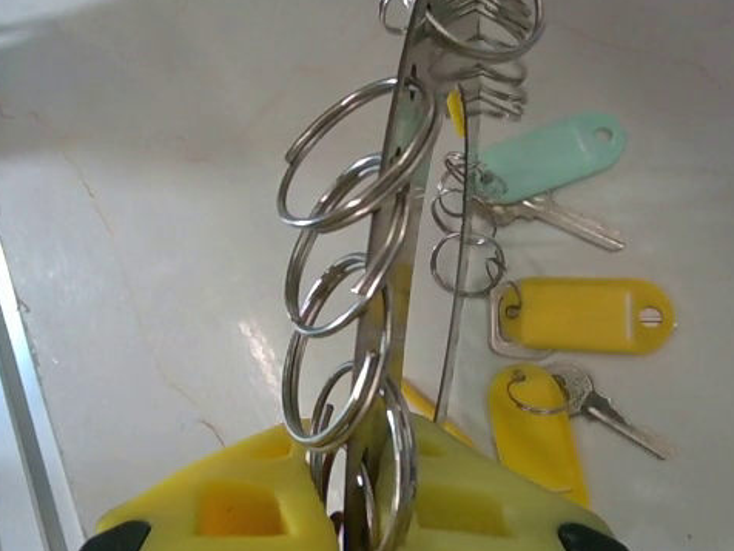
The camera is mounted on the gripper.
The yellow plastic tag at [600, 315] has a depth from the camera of 18 cm.
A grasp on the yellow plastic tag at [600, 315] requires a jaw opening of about 2 cm.
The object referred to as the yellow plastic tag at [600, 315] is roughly 5 cm long.
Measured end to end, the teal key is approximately 5 cm.
